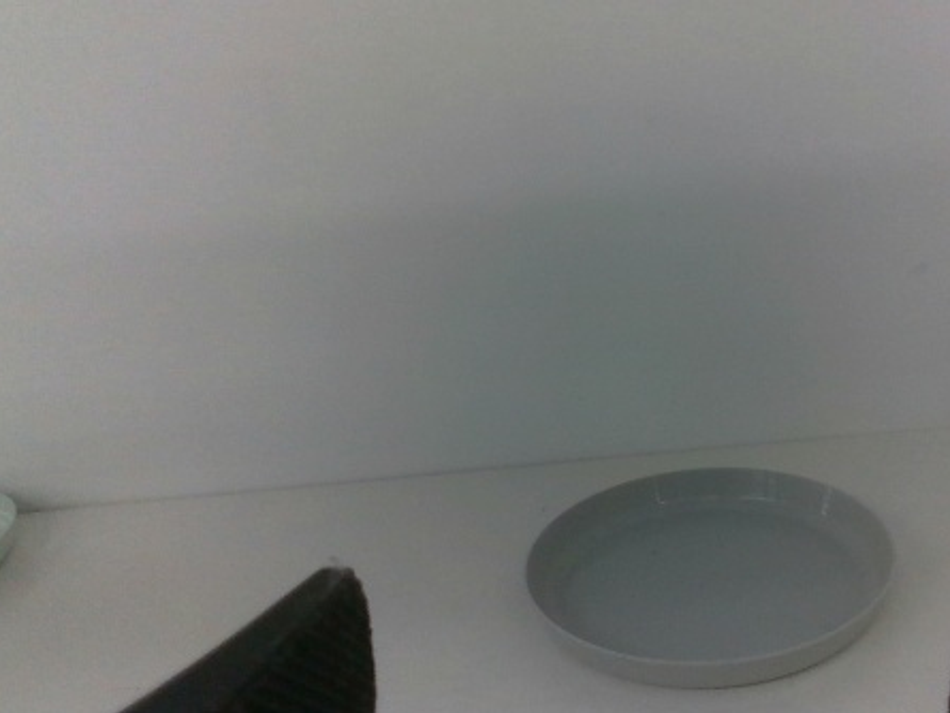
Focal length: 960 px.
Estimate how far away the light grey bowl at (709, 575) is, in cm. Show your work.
Physical size ≈ 18.1 cm
Edge pixels: (528, 577), (889, 577)
Size in the image = 889 - 528 = 361 px
Distance = focal length × physical size / size in the image = 960 × 18.1 / 361 = 48.1 cm
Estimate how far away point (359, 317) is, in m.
0.623
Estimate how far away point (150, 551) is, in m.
0.602
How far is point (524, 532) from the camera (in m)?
0.577
